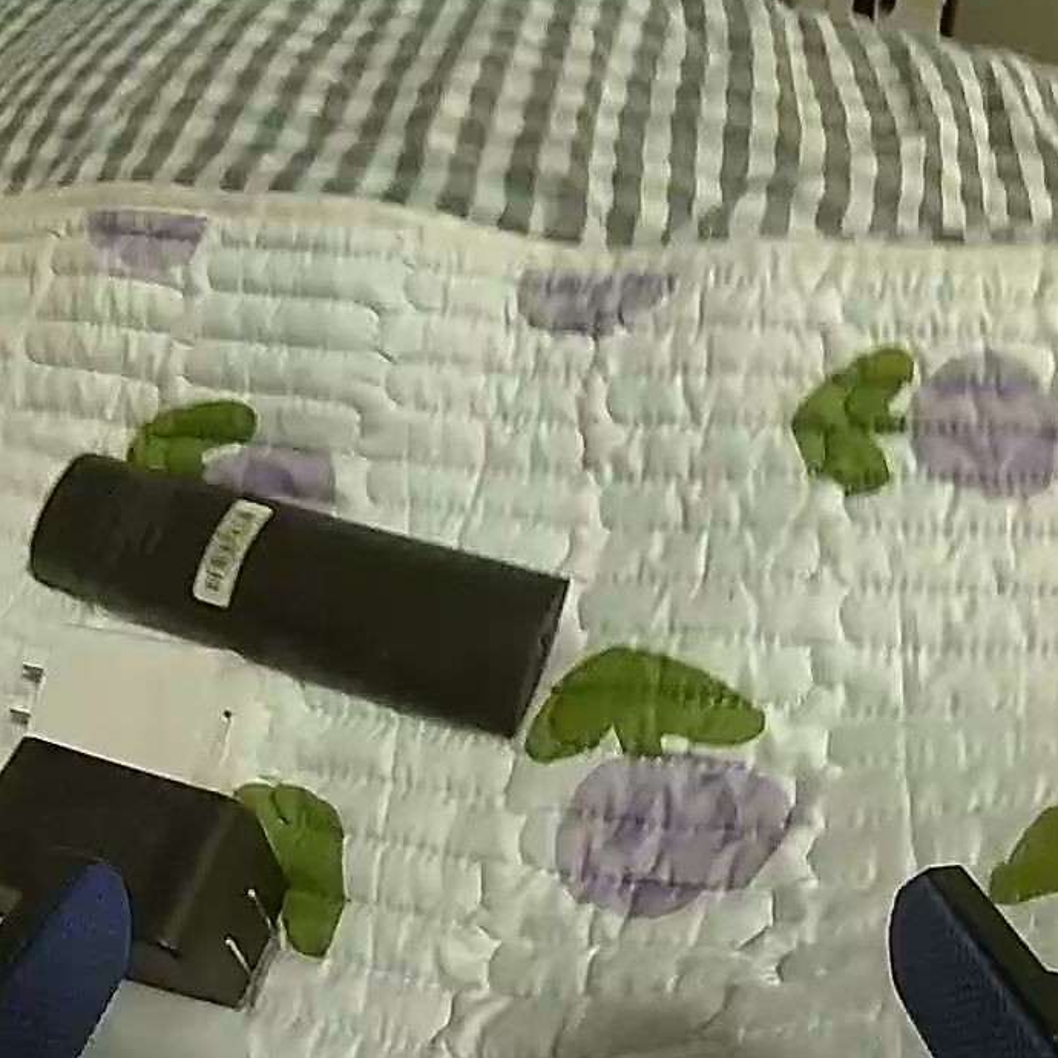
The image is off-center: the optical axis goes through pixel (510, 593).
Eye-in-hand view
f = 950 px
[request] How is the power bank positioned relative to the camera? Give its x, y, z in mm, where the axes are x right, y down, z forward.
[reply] (-50, 0, 223)
